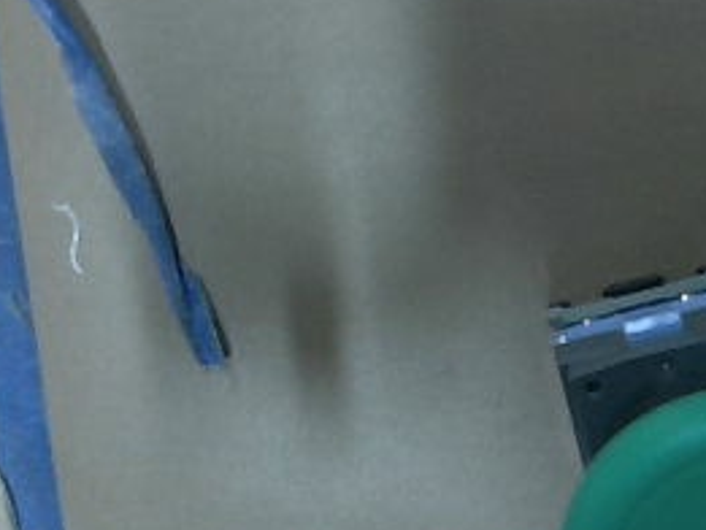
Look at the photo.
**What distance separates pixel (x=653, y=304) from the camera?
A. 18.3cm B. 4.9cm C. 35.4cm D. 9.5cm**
A. 18.3cm

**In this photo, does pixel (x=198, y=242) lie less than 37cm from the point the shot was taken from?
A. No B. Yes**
B. Yes

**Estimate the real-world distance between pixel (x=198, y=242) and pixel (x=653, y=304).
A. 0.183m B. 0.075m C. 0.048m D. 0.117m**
B. 0.075m

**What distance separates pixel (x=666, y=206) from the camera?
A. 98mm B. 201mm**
B. 201mm

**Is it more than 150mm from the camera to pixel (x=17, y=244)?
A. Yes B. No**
A. Yes

